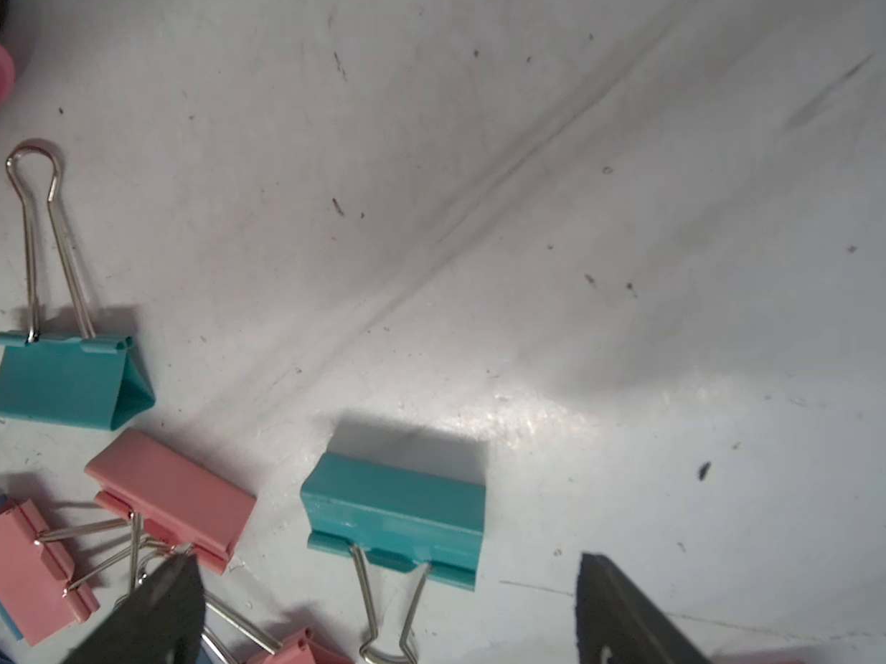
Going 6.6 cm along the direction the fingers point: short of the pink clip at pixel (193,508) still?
No.
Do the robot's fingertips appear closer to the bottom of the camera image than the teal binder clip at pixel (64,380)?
Yes.
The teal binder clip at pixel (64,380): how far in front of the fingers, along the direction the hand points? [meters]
The teal binder clip at pixel (64,380): 0.059 m.
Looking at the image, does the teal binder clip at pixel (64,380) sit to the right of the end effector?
No.
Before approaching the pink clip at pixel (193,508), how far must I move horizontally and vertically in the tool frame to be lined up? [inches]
It's 2.4 in left and 1.2 in down.
